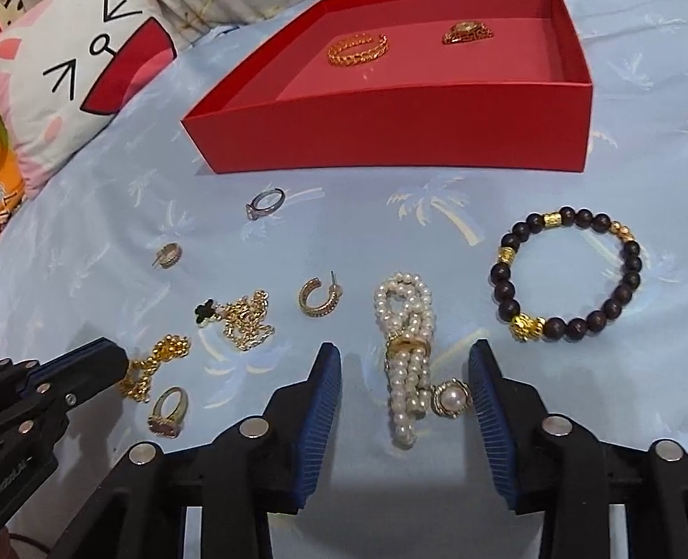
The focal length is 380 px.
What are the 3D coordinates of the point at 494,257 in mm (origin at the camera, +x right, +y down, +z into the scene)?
(61, -9, 149)

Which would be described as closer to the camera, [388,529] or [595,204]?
[388,529]

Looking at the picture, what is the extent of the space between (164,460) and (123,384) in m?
0.13

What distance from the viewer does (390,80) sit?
267 millimetres

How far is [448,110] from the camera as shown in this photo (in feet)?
0.52

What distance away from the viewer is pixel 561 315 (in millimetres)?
124

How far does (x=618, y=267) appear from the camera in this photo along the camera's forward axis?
0.410ft

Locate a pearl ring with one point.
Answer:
(451, 397)

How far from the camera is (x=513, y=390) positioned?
86mm

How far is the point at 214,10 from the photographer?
0.53 m

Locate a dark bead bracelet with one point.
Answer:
(568, 276)

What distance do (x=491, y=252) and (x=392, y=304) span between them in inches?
1.83

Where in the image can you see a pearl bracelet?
(406, 338)

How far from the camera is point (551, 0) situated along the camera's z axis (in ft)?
0.81

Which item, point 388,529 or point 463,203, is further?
point 463,203

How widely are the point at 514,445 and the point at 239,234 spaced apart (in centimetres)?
18.0

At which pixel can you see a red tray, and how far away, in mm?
(403, 138), 182 mm

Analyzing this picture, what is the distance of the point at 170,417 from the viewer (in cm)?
15.1

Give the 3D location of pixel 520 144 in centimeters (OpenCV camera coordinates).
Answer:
(8.1, -6.3, 15.9)

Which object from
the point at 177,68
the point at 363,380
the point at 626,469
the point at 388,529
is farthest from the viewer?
the point at 177,68

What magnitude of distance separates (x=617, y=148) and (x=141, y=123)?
505 millimetres
